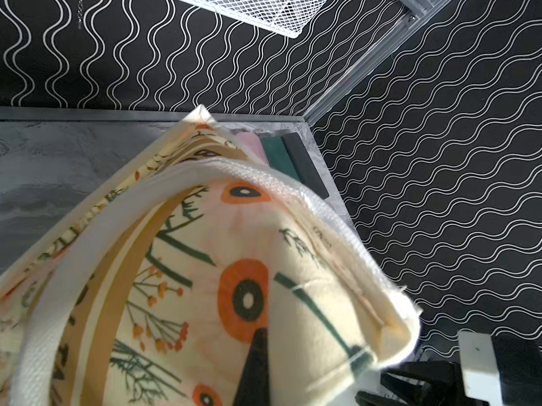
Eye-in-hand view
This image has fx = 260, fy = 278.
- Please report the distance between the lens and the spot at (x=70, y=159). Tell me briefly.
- Looks like 16.2 inches.
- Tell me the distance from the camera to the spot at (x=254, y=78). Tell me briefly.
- 24.1 inches or so.
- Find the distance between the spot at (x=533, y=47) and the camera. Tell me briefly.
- Somewhere near 19.6 inches.
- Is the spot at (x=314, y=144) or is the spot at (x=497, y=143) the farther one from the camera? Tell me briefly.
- It's the spot at (x=314, y=144).
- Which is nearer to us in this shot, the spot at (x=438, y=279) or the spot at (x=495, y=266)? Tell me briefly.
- The spot at (x=495, y=266), I think.
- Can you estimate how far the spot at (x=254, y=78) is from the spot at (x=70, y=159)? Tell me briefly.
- About 15.6 inches, straight-line.
